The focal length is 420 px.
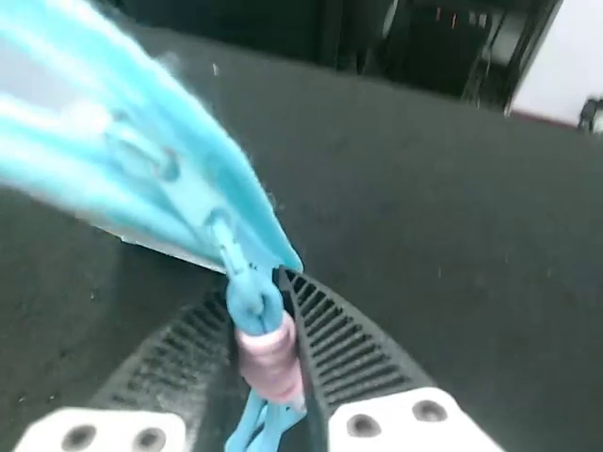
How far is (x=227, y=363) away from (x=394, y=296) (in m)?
0.171

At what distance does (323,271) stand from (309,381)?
0.168 metres

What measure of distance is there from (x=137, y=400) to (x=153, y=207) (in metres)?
0.041

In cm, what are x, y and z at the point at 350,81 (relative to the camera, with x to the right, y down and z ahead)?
(4.2, -14.6, 42.8)

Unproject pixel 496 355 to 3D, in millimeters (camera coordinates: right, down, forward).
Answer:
(102, 71, 233)

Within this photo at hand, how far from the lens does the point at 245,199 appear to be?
0.110 metres

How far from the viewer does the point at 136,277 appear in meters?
0.250

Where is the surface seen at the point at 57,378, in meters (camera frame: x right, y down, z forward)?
(-0.123, 0.074, 0.208)

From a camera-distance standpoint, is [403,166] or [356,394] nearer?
[356,394]

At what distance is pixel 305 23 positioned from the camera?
1.962 ft

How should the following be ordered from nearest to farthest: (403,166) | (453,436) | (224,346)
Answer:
(453,436) → (224,346) → (403,166)

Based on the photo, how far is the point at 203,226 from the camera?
10.3 centimetres

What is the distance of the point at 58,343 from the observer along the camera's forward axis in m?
0.222

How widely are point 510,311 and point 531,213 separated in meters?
0.094

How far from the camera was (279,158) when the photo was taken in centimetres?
34.2

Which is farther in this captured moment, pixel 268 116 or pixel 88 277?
pixel 268 116

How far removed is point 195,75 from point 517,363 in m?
0.365

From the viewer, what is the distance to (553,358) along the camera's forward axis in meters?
0.234

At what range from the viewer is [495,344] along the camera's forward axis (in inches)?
9.36

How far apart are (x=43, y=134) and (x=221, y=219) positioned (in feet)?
0.137

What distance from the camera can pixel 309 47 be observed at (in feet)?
2.051

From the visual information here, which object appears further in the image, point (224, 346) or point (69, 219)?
point (69, 219)

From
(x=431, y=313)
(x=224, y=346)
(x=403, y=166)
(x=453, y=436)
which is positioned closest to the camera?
(x=453, y=436)
